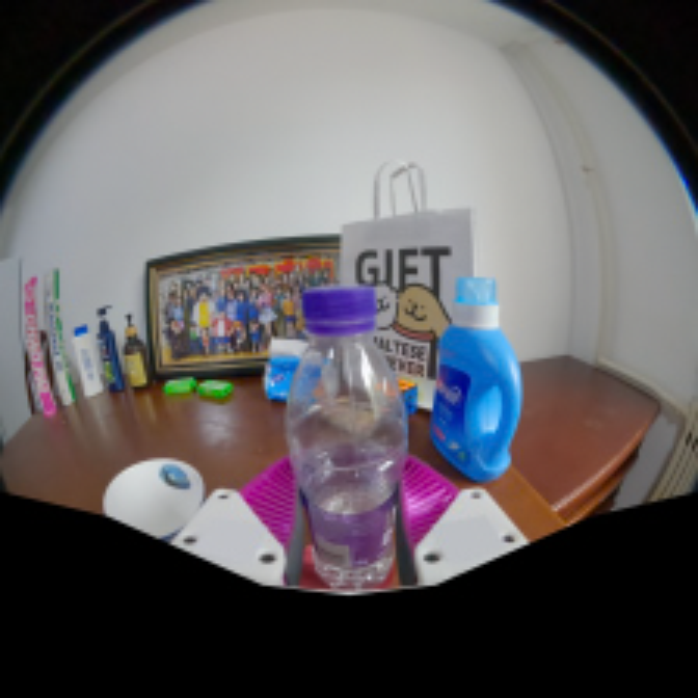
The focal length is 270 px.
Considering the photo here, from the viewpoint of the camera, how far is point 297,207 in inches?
26.51

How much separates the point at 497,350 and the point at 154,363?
0.788 metres

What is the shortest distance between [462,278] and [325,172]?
23.59 inches

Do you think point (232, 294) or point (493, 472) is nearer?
point (493, 472)

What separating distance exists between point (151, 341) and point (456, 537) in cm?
79.8

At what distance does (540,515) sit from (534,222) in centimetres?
101.3

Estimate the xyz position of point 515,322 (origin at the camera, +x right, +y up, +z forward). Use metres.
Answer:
(0.597, 0.090, 0.853)

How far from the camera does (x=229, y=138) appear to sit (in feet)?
1.884

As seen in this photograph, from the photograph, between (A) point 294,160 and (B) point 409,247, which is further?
(A) point 294,160

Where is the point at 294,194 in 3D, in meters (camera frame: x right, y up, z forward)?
(-0.157, 0.426, 0.663)

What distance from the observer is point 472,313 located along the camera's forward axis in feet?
0.910

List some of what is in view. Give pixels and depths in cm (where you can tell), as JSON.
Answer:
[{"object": "white paper bag", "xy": [409, 266], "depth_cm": 43.9}, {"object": "wooden table", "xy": [79, 453]}, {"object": "blue detergent jug", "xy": [475, 381], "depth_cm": 27.4}]

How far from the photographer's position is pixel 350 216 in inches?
27.67

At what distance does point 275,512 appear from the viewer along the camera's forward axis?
83 millimetres

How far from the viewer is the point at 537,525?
0.186m

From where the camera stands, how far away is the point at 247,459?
1.133 ft

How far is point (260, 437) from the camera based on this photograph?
1.317 feet

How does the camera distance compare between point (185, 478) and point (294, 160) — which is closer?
point (185, 478)
